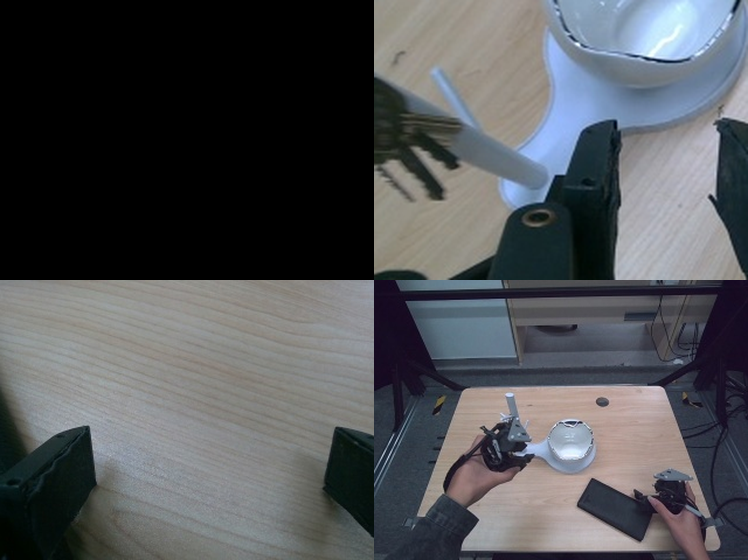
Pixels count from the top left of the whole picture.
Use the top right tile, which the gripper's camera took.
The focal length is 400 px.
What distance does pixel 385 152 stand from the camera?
0.530ft

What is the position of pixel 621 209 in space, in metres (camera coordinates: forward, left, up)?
(0.291, -0.045, -0.050)

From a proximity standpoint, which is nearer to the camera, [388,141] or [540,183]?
[388,141]

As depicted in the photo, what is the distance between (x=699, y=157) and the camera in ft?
0.920

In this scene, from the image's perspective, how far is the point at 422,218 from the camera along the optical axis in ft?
1.156

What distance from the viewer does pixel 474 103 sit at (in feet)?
1.214

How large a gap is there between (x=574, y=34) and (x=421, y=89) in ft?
0.631

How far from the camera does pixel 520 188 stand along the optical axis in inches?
12.33

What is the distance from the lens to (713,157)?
276mm

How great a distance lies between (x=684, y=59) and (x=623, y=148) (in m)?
0.094

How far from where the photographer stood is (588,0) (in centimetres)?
29.0

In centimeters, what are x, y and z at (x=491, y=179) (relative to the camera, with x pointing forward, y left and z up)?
(34.0, 5.5, -3.2)

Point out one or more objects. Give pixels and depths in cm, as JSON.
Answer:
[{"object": "white stand", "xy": [606, 105], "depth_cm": 30.8}]

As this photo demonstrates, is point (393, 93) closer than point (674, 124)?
Yes

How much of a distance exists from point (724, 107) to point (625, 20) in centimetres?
10.5

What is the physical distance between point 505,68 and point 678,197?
0.630 feet

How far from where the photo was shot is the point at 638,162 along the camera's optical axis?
297 millimetres

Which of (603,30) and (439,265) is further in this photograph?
(439,265)
